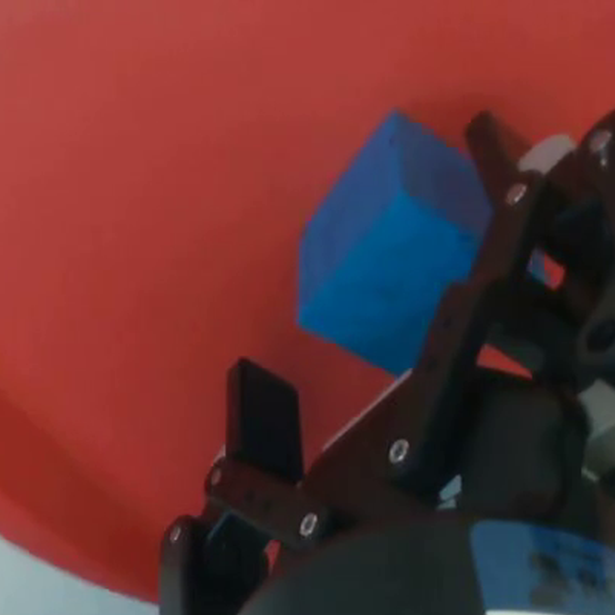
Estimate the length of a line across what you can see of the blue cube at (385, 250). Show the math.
True size ≈ 6.0 cm
Edge pixels: (331, 340), (448, 148)
Size in pixels = √((448 − 331)² + (340 − 148)²) = 225 px
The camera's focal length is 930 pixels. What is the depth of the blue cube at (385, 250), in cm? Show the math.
Depth = focal length × true size / size in pixels = 930 × 6.0 / 225 = 24.8 cm
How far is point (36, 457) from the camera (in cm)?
35.9
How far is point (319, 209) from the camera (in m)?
0.28
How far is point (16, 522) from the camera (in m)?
0.36
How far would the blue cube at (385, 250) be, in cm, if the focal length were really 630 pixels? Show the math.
Depth = focal length × true size / size in pixels = 630 × 6.0 / 225 = 16.8 cm
